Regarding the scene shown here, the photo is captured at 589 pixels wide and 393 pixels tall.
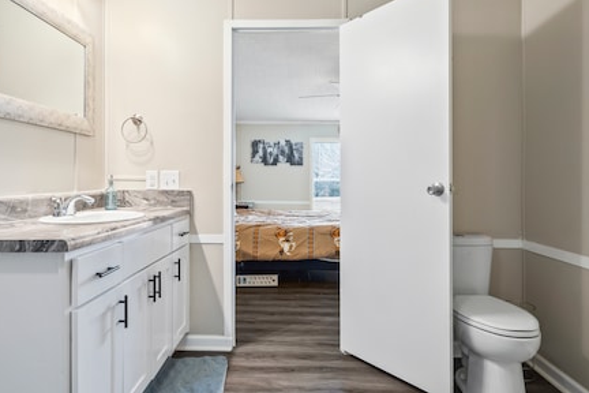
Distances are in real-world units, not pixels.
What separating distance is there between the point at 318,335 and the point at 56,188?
74.3 inches

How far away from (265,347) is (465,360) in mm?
1166

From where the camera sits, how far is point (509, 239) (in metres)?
2.29

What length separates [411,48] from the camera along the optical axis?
1.87m

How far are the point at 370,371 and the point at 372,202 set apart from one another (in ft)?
3.17

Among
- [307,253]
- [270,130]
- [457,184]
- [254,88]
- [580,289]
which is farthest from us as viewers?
[270,130]

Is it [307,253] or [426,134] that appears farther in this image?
[307,253]

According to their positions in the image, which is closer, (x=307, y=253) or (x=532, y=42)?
(x=532, y=42)

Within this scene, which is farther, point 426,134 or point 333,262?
point 333,262

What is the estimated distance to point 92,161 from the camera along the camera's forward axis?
6.99 feet

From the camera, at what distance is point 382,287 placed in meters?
2.03

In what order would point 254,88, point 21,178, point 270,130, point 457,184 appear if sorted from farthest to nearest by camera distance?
point 270,130
point 254,88
point 457,184
point 21,178

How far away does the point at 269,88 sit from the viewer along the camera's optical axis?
5.03 meters

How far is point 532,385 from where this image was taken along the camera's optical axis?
2001mm

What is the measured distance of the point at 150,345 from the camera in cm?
165

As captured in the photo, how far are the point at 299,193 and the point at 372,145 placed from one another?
215 inches

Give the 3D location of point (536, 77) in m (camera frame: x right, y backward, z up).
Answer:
(1.40, -2.14, 0.69)

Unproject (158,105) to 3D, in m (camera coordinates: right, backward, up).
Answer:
(-0.89, -2.28, 0.59)

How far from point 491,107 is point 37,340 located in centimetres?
253

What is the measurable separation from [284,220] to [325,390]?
8.31 ft

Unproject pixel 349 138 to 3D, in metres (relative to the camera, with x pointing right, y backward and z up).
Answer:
(0.33, -2.20, 0.36)

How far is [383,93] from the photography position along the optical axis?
2004mm

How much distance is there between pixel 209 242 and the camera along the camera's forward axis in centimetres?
230
